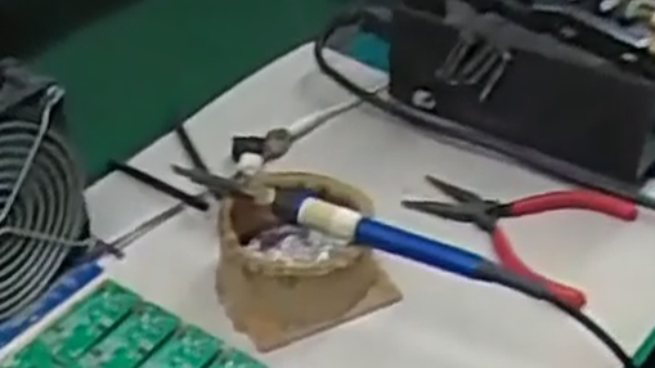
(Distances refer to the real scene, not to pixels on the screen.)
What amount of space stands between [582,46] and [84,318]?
1.047 ft

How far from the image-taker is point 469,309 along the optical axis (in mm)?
553

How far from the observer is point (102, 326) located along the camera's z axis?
0.54 meters

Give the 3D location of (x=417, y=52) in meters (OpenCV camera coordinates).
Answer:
(0.059, -0.086, 0.681)

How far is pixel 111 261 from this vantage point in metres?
0.59

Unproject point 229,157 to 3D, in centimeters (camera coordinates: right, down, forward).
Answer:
(-6.3, -1.7, 65.8)

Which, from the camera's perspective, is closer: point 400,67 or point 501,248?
point 501,248

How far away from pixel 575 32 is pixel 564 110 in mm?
52

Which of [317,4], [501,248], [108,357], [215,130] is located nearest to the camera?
[108,357]

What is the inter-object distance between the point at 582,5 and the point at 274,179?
0.704 ft

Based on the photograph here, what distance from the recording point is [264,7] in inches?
35.62

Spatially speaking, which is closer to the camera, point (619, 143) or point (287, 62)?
point (619, 143)

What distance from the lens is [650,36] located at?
2.032 ft

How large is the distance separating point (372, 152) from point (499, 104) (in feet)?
0.28

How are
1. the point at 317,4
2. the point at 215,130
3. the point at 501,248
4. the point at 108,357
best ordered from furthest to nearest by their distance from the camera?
1. the point at 317,4
2. the point at 215,130
3. the point at 501,248
4. the point at 108,357

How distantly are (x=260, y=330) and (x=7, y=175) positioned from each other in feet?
0.51

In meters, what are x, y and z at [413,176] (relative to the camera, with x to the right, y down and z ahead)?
(0.054, -0.004, 0.646)

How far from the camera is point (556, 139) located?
644mm

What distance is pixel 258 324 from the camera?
0.55 metres

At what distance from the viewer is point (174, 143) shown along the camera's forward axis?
2.150 ft

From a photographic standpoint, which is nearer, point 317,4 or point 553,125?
point 553,125

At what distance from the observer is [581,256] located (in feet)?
1.97

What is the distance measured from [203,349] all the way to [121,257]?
0.10 m
